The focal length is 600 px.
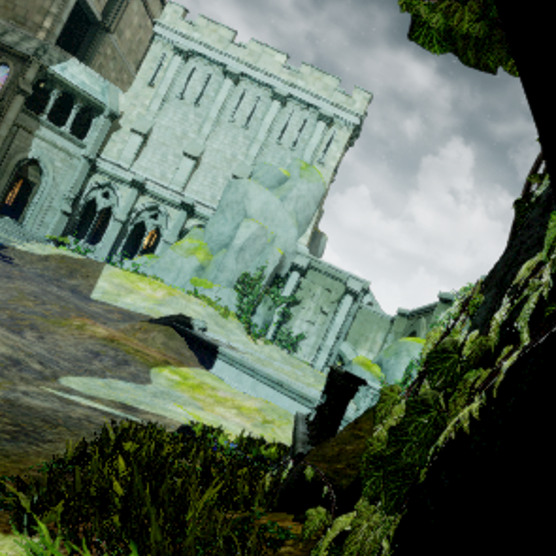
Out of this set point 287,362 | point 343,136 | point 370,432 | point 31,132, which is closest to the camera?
point 370,432

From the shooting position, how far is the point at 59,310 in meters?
19.6

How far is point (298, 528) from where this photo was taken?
3.70 m

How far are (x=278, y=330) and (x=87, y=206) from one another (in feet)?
50.6

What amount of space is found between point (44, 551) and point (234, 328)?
27809mm

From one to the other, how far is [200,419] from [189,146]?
2777 cm

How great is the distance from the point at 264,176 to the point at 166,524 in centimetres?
3394

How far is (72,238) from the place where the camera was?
3726 centimetres

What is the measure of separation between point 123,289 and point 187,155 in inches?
473

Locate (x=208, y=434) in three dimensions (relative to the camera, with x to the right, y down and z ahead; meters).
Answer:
(-1.10, 2.55, 9.74)

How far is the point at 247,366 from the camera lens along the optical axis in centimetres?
1709

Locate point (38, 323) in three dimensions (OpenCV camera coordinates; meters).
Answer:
(-6.49, 1.29, 17.07)

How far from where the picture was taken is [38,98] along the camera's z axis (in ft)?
167

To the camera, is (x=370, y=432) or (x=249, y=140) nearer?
(x=370, y=432)

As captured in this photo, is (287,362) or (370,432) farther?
(287,362)

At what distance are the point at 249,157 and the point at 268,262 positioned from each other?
24.2 feet

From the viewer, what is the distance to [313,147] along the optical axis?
37.6 metres

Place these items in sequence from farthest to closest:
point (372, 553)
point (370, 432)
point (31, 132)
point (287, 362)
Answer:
point (31, 132) > point (287, 362) > point (370, 432) > point (372, 553)

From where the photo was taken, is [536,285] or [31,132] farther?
[31,132]

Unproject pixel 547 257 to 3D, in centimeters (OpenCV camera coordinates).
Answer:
(108, -8, 234)

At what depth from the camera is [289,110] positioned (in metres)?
38.1

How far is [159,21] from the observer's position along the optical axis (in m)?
38.7

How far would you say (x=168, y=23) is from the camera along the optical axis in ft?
127
